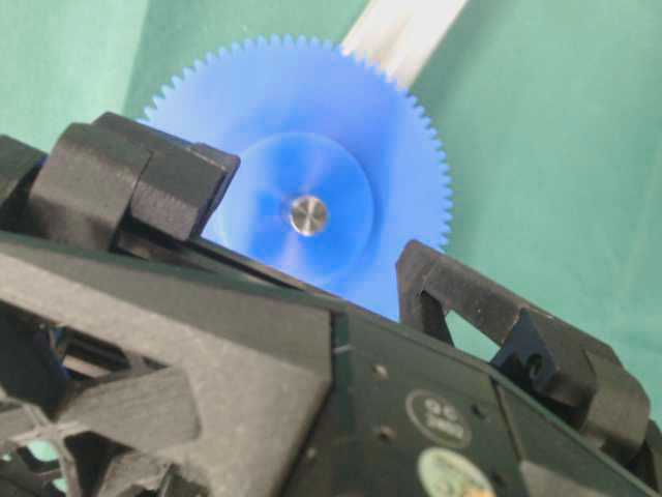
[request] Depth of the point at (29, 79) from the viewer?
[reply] Depth: 24.7 cm.
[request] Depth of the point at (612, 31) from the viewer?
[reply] Depth: 24.3 cm.
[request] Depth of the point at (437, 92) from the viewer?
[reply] Depth: 24.6 cm.
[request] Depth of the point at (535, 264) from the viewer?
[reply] Depth: 25.4 cm.
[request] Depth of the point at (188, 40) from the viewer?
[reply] Depth: 24.4 cm.
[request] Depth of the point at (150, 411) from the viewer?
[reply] Depth: 9.2 cm.
